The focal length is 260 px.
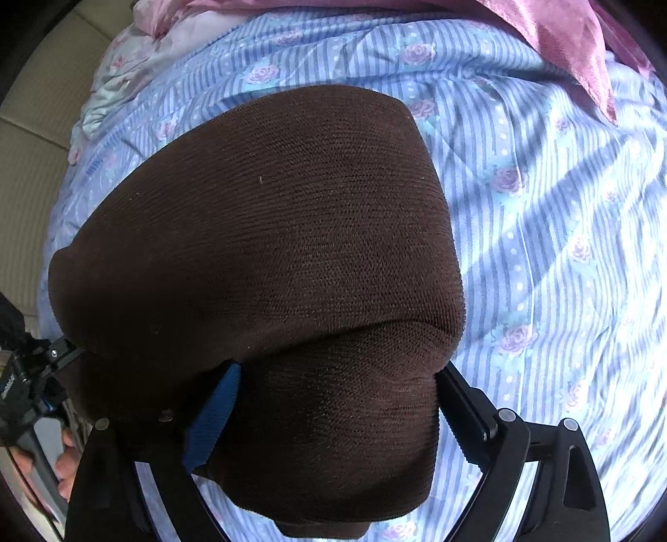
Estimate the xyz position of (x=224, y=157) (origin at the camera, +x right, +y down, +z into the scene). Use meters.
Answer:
(-0.036, -0.041, 0.069)

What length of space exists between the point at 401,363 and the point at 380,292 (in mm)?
25

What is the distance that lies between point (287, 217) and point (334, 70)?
0.406ft

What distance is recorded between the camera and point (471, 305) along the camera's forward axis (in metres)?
0.112

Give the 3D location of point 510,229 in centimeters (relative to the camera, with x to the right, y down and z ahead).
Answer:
(8.9, -2.9, 10.8)

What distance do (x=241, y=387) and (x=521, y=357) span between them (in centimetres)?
13.4

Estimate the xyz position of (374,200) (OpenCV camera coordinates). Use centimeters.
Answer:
(1.1, -2.6, 7.4)

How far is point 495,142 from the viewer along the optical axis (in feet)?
0.349

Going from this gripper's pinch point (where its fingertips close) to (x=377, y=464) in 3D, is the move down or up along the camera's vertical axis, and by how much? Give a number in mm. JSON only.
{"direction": "down", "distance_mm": 24}

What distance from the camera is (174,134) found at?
149 millimetres

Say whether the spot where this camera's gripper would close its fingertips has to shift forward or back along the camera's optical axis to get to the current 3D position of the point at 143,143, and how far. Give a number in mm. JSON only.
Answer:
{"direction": "forward", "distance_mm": 31}

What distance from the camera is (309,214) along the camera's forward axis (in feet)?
0.241

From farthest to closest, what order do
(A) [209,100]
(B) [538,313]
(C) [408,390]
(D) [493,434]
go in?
1. (A) [209,100]
2. (B) [538,313]
3. (C) [408,390]
4. (D) [493,434]

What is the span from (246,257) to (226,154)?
0.035 m

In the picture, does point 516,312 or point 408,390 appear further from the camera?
point 516,312

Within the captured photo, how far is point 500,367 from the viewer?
0.347 feet

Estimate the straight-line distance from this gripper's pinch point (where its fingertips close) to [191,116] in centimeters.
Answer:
20.0

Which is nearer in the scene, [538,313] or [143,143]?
[538,313]

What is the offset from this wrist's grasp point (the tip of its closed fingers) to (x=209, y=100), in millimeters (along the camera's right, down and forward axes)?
(-94, -171, 3)

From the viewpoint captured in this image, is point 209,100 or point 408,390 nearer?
point 408,390

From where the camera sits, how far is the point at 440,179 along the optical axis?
0.377 feet

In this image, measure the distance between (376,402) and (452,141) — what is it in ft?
0.428

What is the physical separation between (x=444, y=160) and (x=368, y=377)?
0.111 meters

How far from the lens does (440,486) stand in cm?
10.5

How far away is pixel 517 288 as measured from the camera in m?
0.106

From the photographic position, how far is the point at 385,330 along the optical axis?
81 mm

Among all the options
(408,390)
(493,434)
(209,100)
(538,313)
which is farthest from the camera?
(209,100)
